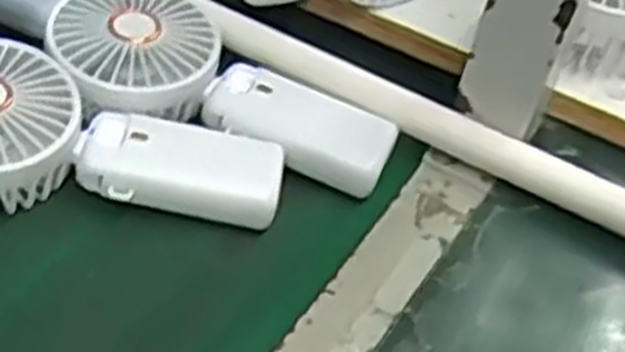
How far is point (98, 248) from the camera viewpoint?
0.44 meters

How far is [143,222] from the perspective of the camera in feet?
1.45

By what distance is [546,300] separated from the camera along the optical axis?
1.397ft

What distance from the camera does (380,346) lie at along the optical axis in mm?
403

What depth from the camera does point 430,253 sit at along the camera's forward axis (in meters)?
0.45

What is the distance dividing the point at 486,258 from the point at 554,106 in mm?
118

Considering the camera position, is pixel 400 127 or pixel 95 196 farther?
pixel 400 127

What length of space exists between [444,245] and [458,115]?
0.07 meters

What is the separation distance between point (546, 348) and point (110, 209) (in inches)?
7.94

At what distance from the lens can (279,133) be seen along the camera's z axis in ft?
1.53

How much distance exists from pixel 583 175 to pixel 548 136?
2.42 inches

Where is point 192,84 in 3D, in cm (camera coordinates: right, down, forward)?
(-5.8, -4.4, 46.0)

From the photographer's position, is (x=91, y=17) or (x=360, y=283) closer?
(x=360, y=283)

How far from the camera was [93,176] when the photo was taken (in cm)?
43.1

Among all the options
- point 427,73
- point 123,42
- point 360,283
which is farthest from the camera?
point 427,73

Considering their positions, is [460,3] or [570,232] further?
[460,3]

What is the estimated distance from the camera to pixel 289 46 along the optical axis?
1.671 feet

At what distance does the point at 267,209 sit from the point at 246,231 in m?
0.01

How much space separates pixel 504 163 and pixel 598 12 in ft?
0.29

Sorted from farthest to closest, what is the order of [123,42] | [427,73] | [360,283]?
[427,73] > [123,42] > [360,283]

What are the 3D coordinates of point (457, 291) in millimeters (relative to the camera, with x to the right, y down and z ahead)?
(62, 50, 420)

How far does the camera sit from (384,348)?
401 millimetres

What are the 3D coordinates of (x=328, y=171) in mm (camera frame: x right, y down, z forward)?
(8, -2, 470)
